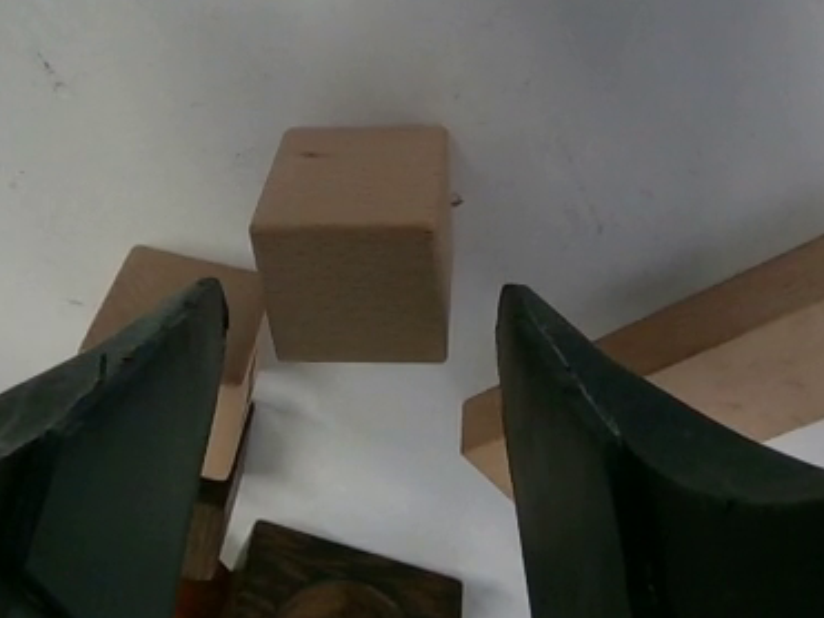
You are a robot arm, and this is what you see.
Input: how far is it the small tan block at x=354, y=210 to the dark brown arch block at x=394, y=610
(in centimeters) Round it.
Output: Approx. 14 cm.
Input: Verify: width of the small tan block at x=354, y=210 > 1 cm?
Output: Yes.
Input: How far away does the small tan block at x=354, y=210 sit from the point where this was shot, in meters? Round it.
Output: Approx. 0.14 m.
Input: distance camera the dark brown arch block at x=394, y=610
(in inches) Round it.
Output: Approx. 9 in.
